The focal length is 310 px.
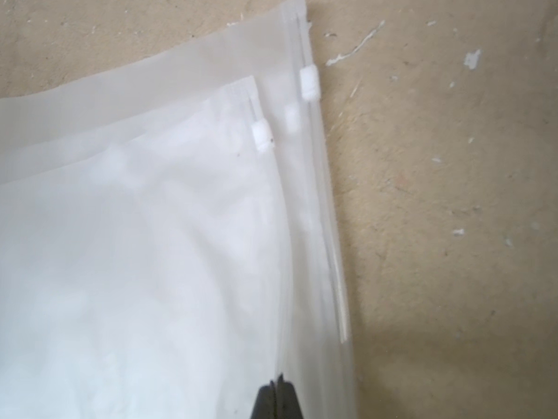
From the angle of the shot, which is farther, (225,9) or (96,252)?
(225,9)

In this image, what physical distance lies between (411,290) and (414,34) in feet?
0.33

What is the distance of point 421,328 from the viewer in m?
0.11

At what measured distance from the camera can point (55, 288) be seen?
0.433 feet

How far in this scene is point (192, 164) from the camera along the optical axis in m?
0.14

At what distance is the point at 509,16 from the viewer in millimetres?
132

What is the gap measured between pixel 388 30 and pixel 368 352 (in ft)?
0.41

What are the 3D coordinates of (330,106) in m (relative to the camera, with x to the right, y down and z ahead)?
(0.022, -0.040, 0.136)

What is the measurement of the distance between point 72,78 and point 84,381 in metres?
0.14

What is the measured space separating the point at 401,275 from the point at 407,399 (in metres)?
0.04

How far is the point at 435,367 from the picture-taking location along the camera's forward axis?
106 mm

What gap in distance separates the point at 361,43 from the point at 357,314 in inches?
4.21

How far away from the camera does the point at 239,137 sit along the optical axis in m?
0.14

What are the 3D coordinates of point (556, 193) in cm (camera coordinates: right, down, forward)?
(9.7, -0.5, 11.2)

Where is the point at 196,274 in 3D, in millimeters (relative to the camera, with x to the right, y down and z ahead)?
(-33, 24, 123)

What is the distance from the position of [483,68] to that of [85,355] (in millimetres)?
191

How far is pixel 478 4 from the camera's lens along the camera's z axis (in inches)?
5.34

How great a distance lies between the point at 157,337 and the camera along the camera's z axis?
0.393 ft

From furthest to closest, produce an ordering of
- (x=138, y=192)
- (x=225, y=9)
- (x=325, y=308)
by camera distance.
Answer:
(x=225, y=9)
(x=138, y=192)
(x=325, y=308)

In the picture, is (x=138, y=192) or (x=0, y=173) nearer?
(x=138, y=192)

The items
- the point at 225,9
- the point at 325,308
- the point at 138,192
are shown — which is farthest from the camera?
the point at 225,9

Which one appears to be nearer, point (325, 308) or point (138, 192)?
point (325, 308)

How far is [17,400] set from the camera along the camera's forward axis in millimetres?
121
